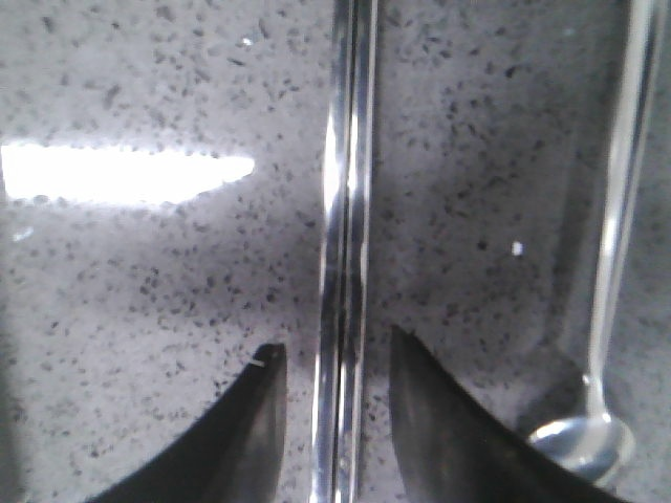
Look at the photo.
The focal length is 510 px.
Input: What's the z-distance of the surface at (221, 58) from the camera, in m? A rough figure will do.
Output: 0.11
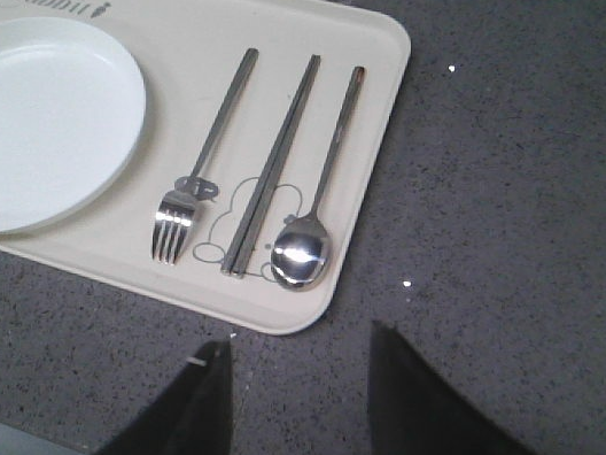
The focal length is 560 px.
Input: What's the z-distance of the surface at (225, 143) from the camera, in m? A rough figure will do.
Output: 0.40
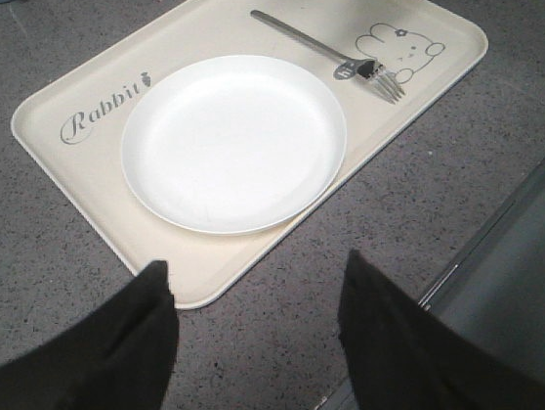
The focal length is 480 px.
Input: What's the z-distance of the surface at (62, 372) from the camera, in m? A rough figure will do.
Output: 0.07
